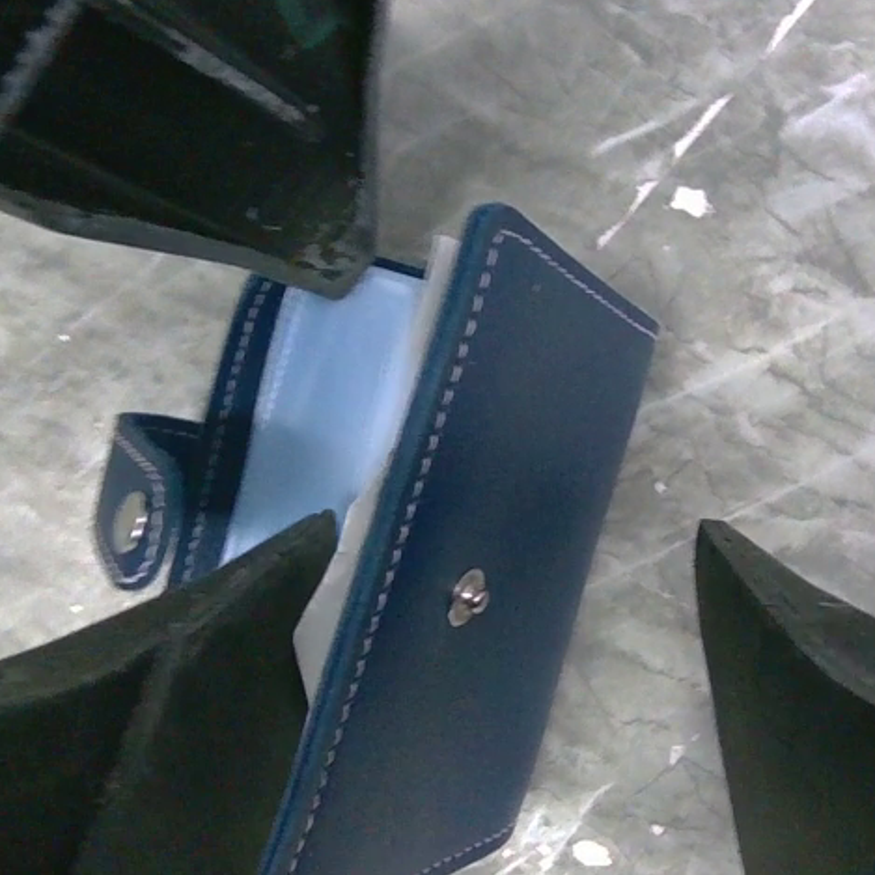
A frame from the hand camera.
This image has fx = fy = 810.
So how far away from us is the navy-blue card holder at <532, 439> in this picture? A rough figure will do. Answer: approx. 5 in
